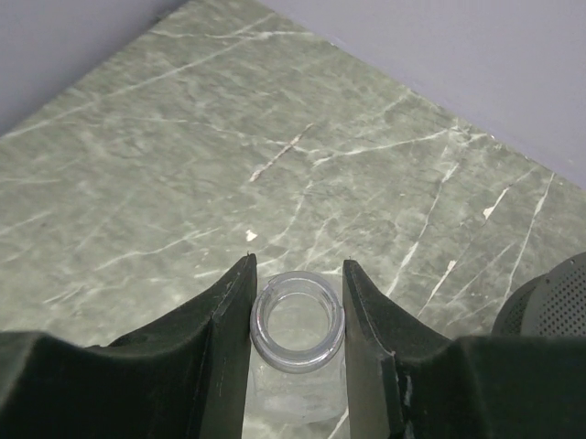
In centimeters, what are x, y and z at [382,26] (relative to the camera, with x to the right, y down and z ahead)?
(10.5, -22.7, 45.7)

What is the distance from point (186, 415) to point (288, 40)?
539 millimetres

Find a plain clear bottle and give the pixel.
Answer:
(297,322)

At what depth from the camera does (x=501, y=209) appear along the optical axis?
0.411m

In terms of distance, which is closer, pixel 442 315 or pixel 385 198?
pixel 442 315

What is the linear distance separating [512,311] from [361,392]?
1.133 feet

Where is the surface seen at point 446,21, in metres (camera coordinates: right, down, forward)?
(0.158, -0.204, 0.397)

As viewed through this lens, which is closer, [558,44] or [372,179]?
[558,44]

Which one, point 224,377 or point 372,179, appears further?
point 372,179

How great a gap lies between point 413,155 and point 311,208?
13.4 cm

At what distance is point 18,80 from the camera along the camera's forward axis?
0.496 meters

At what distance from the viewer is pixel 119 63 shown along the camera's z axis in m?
0.535

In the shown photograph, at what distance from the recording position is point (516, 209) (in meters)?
0.410

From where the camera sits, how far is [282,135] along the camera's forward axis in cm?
46.9

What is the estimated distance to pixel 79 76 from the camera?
54.2 centimetres

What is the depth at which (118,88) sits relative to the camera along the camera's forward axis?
51.6 cm

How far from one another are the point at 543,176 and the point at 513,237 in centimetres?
8.8

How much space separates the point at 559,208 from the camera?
0.407 m
